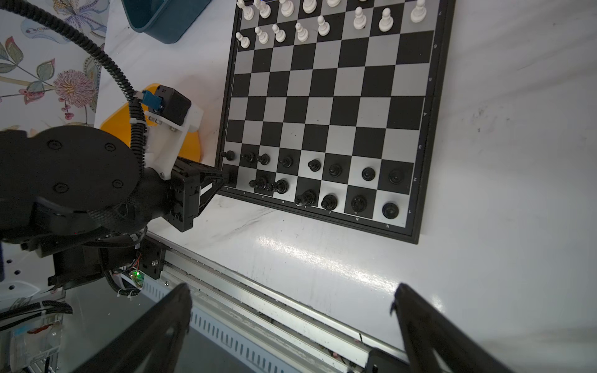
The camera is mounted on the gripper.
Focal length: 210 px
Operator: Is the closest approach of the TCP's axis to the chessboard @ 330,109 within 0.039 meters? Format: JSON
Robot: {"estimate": false}
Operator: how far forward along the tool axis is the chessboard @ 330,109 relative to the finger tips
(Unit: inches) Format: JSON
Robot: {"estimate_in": 9.1}
